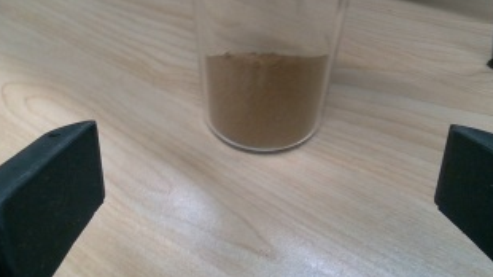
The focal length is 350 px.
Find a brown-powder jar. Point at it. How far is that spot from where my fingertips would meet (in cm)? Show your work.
Where the fingertips would meet: pixel (264, 135), depth ≈ 11.2 cm
Brown-powder jar: pixel (269, 53), depth ≈ 10.0 cm
Ahead = object depth - fingertip depth = 10.0 - 11.2 = -1.2 cm
Right of the fingertips ≈ 0.1 cm
Down from the fingertips ≈ -2.4 cm
Total distance = sqrt(ahead^2 + right^2 + down^2) = sqrt((-1.2)^2 + 0.1^2 + (-2.4)^2) = 2.7 cm
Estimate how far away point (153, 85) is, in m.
0.16
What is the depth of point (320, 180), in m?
0.12
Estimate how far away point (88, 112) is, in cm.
14.6
